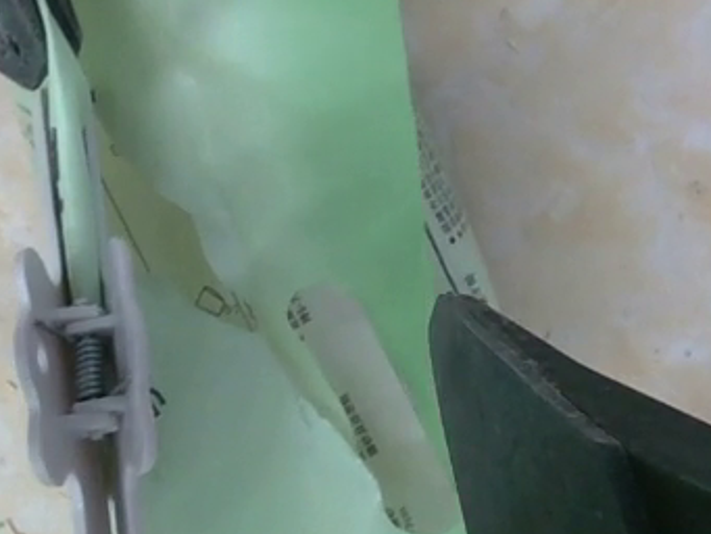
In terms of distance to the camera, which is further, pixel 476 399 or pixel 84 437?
pixel 84 437

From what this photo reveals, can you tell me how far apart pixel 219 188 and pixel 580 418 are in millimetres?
127

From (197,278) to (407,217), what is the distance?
52 mm

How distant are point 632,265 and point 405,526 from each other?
188 mm

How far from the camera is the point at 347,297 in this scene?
20.5 centimetres

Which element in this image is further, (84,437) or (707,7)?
(707,7)

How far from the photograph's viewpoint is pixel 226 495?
0.223 meters

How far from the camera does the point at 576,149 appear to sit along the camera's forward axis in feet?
1.194

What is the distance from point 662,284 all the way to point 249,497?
8.53 inches

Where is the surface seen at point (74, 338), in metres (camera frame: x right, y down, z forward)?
(-0.054, 0.014, 0.169)

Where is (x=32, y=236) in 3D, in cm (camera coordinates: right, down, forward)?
(-13.3, -1.2, 35.8)

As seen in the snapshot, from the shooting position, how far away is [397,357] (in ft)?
0.694

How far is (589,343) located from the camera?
0.380m

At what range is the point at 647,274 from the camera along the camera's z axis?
37.5 cm

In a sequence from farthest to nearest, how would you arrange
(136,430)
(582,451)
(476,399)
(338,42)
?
(338,42)
(136,430)
(476,399)
(582,451)

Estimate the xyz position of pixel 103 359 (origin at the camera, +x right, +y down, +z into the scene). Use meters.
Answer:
(-0.048, 0.018, 0.169)

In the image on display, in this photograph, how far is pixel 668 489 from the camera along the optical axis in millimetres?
78

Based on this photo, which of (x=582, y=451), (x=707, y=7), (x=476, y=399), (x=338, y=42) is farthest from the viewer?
(x=707, y=7)

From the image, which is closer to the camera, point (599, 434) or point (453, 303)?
point (599, 434)

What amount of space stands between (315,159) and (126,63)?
5.2 centimetres

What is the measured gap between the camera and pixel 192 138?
0.680 ft

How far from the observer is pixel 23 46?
0.175 metres

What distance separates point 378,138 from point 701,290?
225 millimetres
